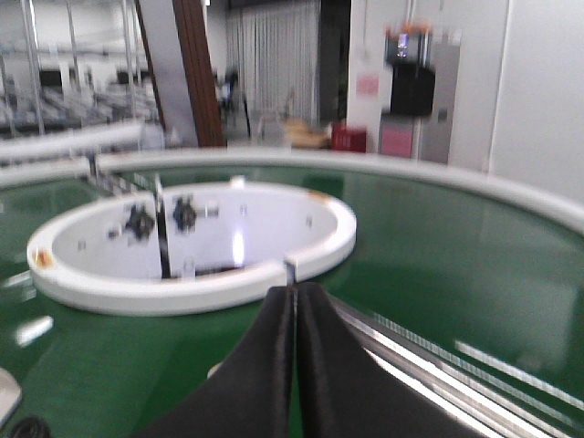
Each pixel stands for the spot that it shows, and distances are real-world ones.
<question>How much distance lies between point (139, 237) and point (443, 265), point to point?</question>
<answer>701 mm.</answer>
<question>the depth at point (276, 227)?</question>
<answer>1174 mm.</answer>
<question>For this image, determine the depth of point (119, 273).</question>
<answer>1038 mm.</answer>
<question>Which is at a greater distance from the camera, point (181, 94) or point (78, 213)?</question>
<answer>Point (181, 94).</answer>
<question>Find the depth of point (99, 244).</question>
<answer>1000 mm.</answer>
<question>Please compute the straight-line distance between point (181, 94) and point (99, 244).</question>
<answer>1274 mm.</answer>
<question>Now find how far point (78, 213) is from point (276, 227).</question>
<answer>464 mm.</answer>
